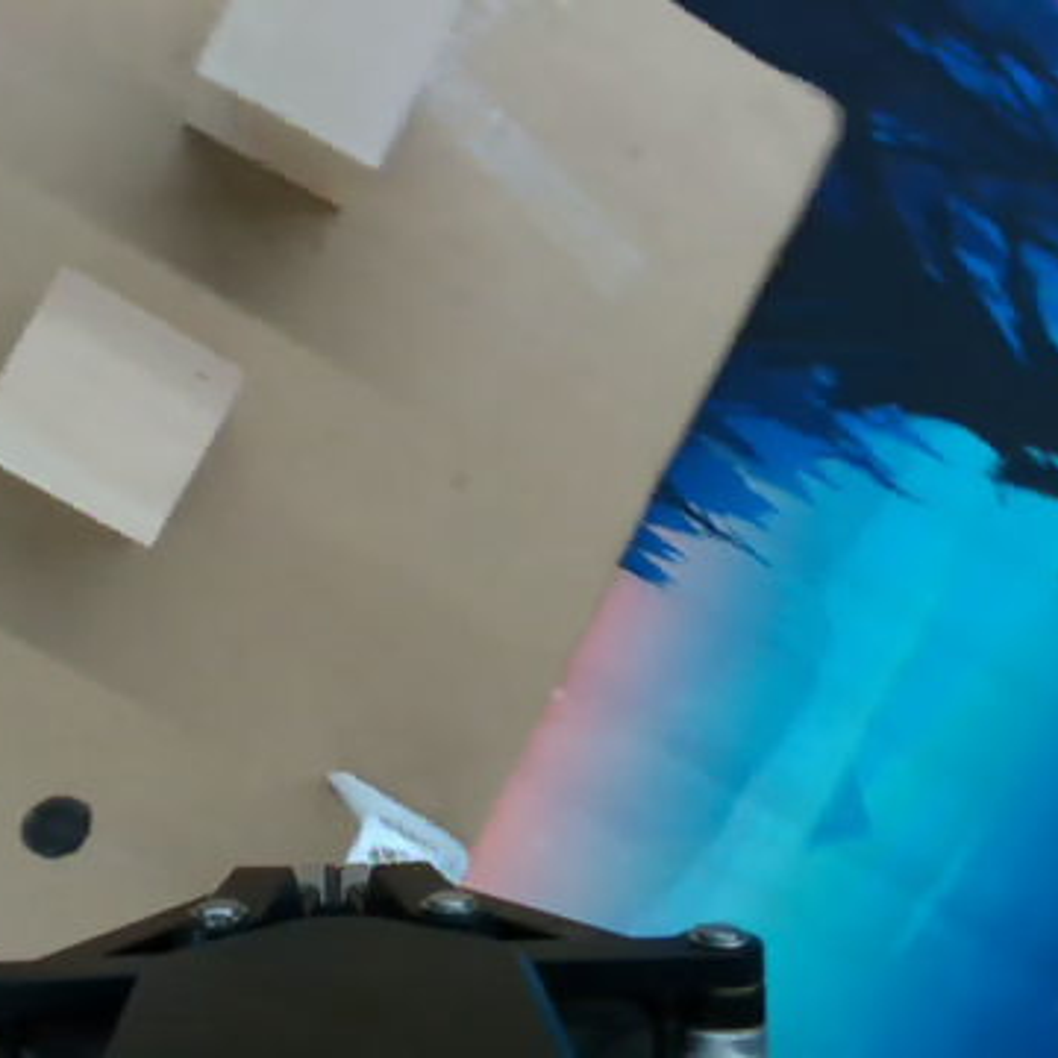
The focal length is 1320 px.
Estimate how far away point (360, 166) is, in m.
0.39
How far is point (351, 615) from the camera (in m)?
0.46
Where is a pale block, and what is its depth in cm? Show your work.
Pixel: (113, 395)
Edge pixels: (13, 355), (198, 459)
Size in the image = sqrt((198 - 13)**2 + (459 - 355)**2) = 212 px
True size ~ 5.9 cm
Distance = focal length * true size / size in the image = 1320 * 5.9 / 212 = 36.7 cm
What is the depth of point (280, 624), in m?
0.45
